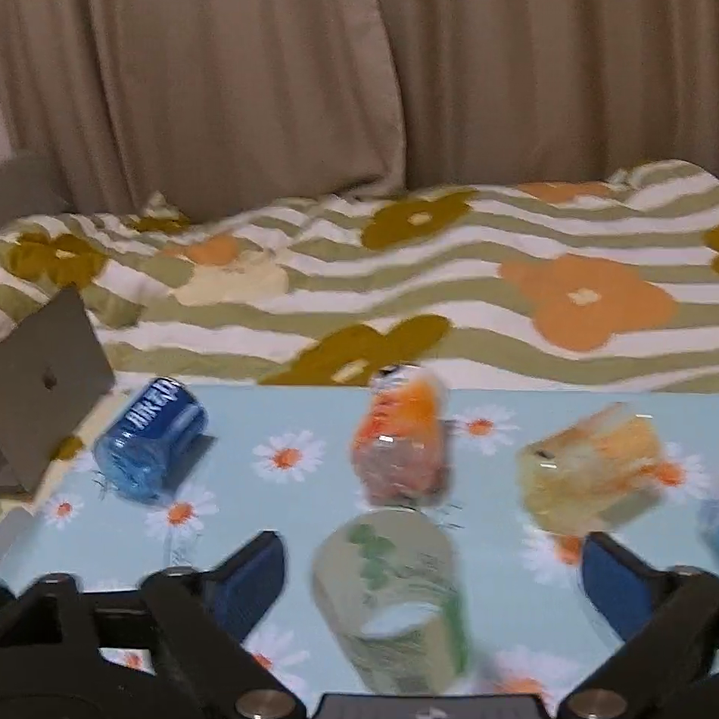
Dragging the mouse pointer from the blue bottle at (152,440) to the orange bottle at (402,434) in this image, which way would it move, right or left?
Right.
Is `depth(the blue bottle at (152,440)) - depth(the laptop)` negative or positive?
Negative.
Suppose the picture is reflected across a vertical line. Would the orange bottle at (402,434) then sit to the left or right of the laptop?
Left.
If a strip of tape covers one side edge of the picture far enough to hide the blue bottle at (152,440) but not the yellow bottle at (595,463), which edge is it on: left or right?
Left.
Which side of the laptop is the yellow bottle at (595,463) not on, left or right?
Left.
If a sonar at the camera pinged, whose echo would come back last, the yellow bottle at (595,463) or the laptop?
The laptop.
